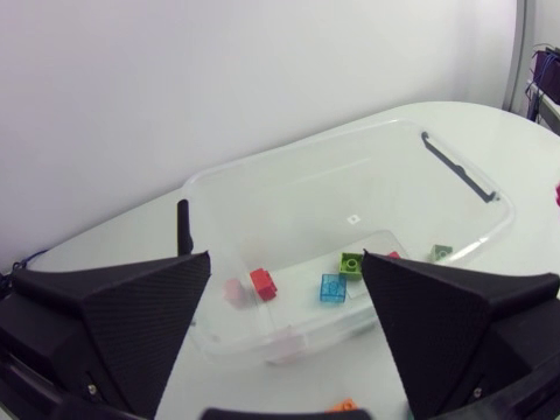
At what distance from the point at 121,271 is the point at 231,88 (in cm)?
48.6

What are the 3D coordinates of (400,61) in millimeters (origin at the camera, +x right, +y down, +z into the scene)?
(331, -401, 585)

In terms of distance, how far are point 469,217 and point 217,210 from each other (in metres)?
0.276

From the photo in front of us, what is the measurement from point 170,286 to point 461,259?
0.594 ft

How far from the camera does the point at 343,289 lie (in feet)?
1.066

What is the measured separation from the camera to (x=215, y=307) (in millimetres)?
198

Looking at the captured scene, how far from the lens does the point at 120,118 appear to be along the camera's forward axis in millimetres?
412

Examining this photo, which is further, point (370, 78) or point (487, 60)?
point (487, 60)

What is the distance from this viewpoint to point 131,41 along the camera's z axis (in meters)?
0.331

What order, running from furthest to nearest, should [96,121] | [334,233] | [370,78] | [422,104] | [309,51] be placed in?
[422,104], [370,78], [309,51], [96,121], [334,233]

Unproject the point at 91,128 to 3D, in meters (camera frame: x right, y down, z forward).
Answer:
(-0.361, -0.146, 0.394)

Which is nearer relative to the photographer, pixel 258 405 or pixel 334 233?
pixel 258 405

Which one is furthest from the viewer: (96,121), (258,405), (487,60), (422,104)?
(487,60)

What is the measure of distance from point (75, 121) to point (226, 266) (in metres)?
0.406

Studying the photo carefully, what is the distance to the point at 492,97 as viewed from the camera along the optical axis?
0.908m

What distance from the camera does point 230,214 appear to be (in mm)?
294

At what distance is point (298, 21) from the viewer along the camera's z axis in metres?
0.429

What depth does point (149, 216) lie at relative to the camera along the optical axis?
0.504 metres

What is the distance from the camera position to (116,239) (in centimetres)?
47.0

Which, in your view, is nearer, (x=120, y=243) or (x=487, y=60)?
(x=120, y=243)

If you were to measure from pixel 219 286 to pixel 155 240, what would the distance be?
0.932 feet

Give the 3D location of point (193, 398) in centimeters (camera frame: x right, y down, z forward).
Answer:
(-10.9, 23.8, 25.7)

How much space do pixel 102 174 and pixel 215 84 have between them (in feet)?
0.985
